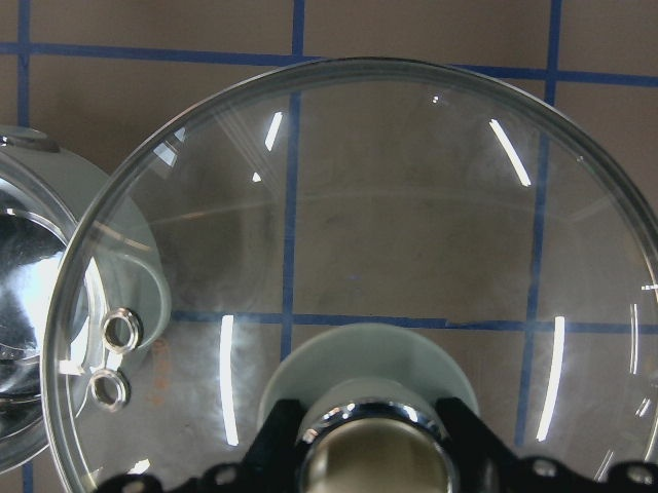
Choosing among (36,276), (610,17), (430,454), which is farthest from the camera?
(610,17)

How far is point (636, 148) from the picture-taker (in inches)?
17.58

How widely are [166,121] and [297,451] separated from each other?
0.378m

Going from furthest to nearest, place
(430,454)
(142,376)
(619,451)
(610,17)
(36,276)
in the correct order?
(610,17)
(36,276)
(619,451)
(142,376)
(430,454)

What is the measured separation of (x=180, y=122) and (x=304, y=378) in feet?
0.352

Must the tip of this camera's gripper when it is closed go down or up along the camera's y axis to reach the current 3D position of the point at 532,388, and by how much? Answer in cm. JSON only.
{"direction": "down", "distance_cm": 6.4}

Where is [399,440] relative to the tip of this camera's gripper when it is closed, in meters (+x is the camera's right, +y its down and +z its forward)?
(0.005, -0.011, -0.041)

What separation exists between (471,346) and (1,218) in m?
0.423

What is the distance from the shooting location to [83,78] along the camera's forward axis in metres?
0.421

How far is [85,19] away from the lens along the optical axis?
416 millimetres

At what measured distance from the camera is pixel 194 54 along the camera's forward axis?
0.423m

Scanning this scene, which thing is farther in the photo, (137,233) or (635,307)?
(635,307)

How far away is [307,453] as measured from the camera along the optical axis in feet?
0.389

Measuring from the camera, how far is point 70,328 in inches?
7.14

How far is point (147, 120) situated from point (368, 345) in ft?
1.192

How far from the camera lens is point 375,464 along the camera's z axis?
0.378 feet

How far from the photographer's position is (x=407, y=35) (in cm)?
42.9

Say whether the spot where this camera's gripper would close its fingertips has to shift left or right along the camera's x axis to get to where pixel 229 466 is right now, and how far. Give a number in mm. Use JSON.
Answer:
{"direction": "left", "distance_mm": 35}

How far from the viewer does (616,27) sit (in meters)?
0.435

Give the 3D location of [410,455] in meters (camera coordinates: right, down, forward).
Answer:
(0.019, 0.053, 0.118)

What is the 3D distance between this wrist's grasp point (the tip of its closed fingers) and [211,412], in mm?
85

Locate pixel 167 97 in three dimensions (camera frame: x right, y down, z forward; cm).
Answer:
(-15.1, -13.1, 42.6)

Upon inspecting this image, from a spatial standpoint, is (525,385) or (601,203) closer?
(601,203)

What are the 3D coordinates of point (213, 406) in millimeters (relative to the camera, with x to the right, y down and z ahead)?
(-55, 73, 213)

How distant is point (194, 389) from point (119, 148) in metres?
0.296

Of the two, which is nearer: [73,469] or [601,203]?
[73,469]

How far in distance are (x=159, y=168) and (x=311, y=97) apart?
0.066 meters
